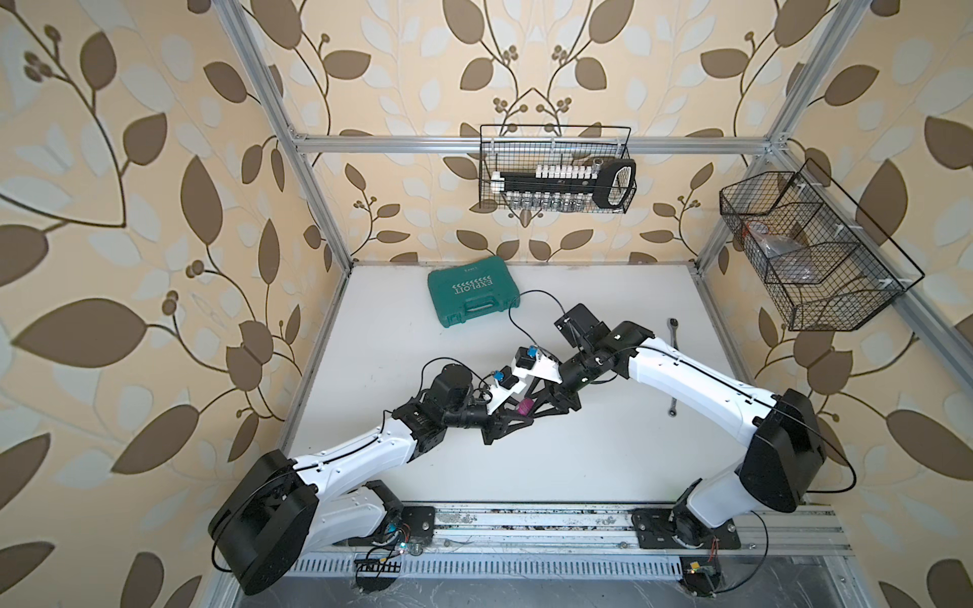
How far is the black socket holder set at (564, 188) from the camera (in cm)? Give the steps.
Edges: (563, 165), (565, 212)
Real span ≈ 11.5 cm
Span in the image = √((565 - 563)² + (212 - 165)²) = 47 px
Focal length ≈ 370 px
Depth = focal length · real span / span in the image = 370 · 11.5 / 47 = 90.5 cm
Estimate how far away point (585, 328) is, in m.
0.643
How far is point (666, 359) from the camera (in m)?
0.536
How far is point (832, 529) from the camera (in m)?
0.758
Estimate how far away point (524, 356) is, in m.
0.657
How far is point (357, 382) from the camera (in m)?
0.971
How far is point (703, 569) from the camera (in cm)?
71.7
